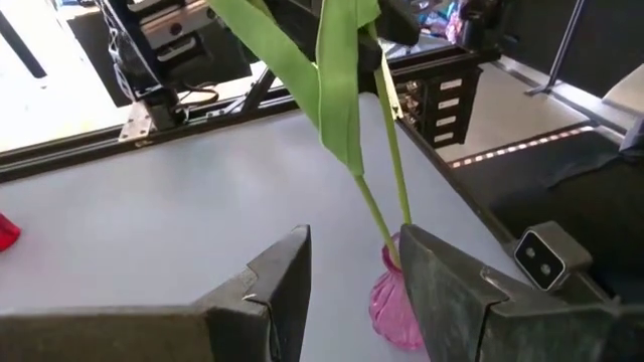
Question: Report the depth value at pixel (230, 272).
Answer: ~13.8in

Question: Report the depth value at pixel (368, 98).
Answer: ~23.3in

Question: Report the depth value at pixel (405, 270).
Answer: ~3.8in

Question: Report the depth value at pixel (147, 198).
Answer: ~18.0in

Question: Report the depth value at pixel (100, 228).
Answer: ~16.7in

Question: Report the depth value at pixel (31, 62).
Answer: ~121.8in

